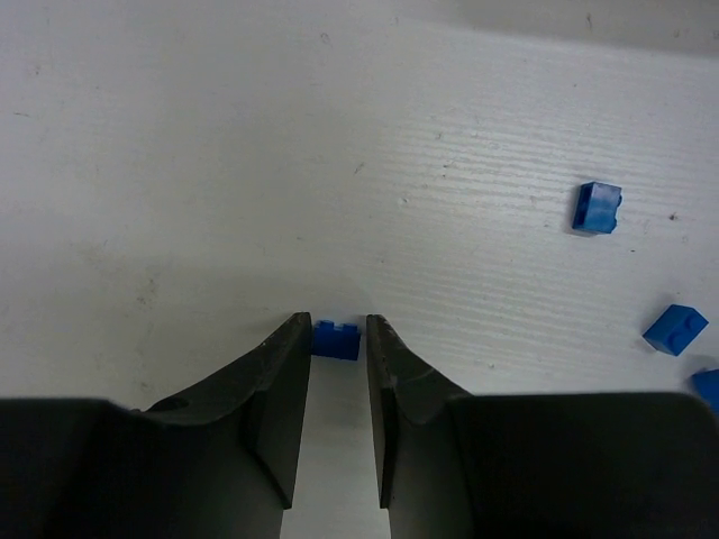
range to the small blue brick at 680,325 from gripper tips: 0.112 m.
